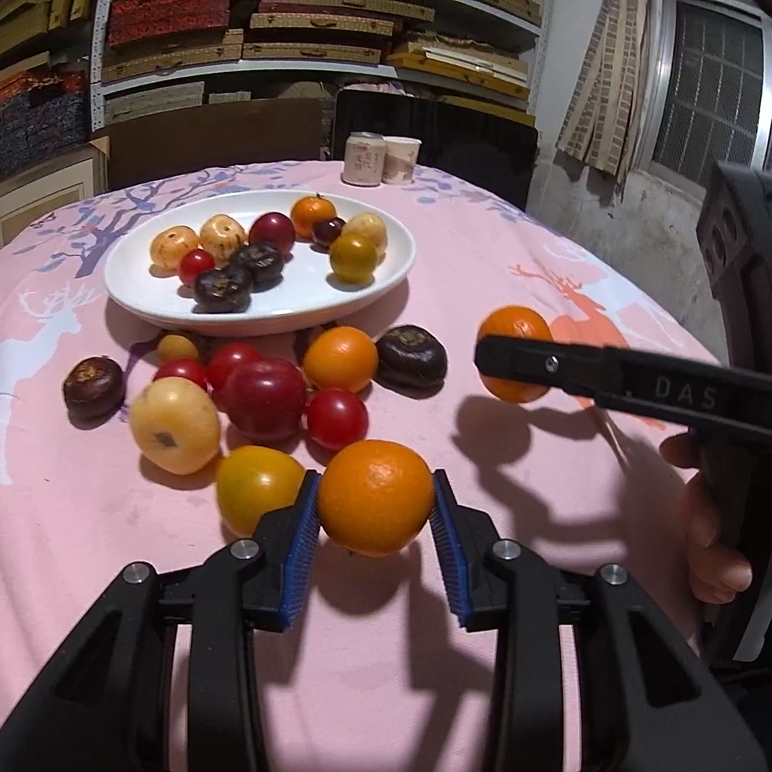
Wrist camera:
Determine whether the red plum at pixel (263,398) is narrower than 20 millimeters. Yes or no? No
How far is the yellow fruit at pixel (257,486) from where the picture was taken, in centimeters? 11.7 centimeters
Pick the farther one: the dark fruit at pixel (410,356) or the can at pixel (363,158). The can
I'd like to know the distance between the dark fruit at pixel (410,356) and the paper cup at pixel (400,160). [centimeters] 49.8 centimeters
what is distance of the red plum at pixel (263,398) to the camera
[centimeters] 14.9 centimeters
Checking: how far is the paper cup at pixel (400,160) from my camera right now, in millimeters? 529 millimeters
